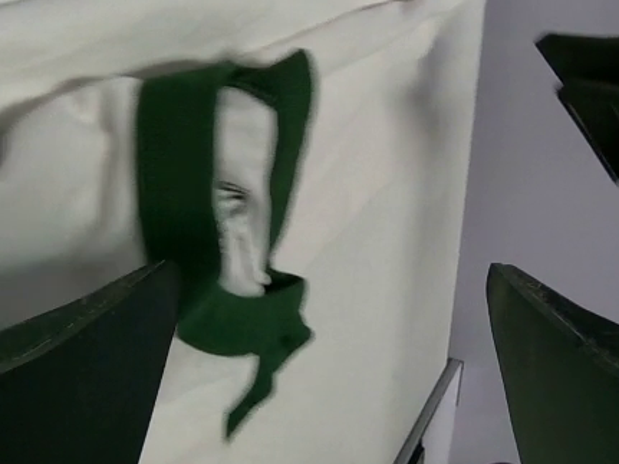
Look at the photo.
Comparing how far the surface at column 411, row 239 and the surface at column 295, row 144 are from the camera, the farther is the surface at column 411, row 239.
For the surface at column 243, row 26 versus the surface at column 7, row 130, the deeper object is the surface at column 243, row 26.
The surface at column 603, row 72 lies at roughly 40 centimetres from the camera.
